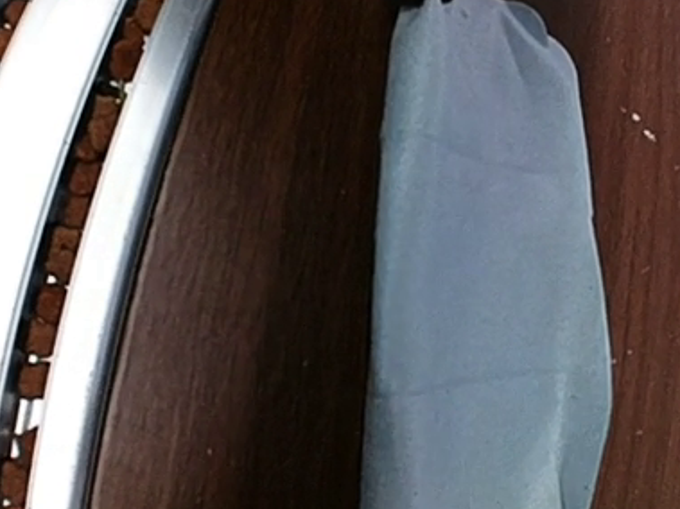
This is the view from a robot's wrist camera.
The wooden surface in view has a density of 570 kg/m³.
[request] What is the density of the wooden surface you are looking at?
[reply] 570 kg/m³
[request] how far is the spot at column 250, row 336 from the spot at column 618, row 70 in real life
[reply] 13 cm
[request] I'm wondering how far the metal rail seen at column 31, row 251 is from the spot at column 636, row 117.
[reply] 16 cm
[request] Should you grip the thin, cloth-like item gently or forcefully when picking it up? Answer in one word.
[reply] Gently
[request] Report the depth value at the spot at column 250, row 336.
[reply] 12 cm
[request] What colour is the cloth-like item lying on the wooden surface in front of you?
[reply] It is a pale greyish blue.
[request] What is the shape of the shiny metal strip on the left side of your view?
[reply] It is a long, narrow band that curves gently.
